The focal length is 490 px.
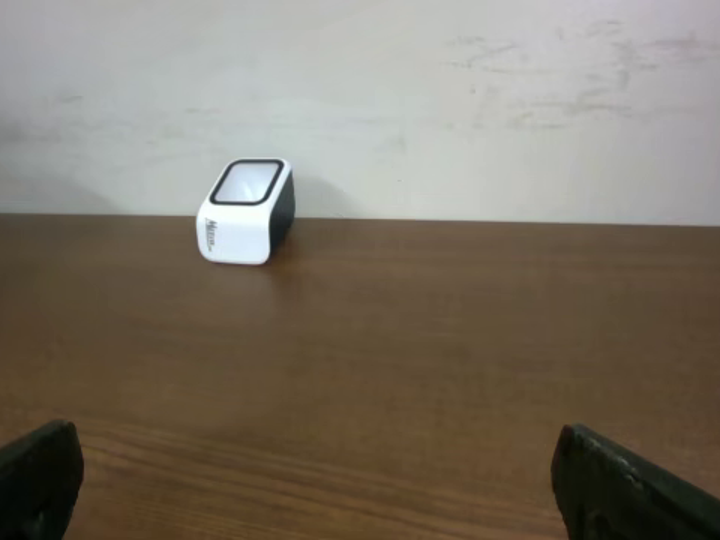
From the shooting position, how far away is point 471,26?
20.36 inches

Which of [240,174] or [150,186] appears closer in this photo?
[240,174]

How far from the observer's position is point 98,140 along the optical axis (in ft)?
2.191

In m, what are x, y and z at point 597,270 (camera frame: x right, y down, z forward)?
(0.233, 0.001, 0.503)

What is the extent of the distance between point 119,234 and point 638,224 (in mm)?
658

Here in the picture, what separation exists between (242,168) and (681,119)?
47.9cm

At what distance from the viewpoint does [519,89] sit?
539mm

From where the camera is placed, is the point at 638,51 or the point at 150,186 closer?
the point at 638,51

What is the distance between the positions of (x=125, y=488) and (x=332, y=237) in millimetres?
376

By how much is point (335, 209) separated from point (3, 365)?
0.411 meters

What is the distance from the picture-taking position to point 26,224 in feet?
2.315

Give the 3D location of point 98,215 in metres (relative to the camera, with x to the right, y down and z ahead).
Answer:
(-0.407, -0.085, 0.720)

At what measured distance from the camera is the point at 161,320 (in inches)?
17.99

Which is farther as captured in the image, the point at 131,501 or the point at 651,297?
the point at 651,297

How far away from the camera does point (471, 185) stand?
60.3cm

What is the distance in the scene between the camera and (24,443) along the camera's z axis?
75 mm

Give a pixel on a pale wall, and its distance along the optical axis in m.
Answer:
(441,90), 0.554 m

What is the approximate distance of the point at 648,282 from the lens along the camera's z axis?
479mm
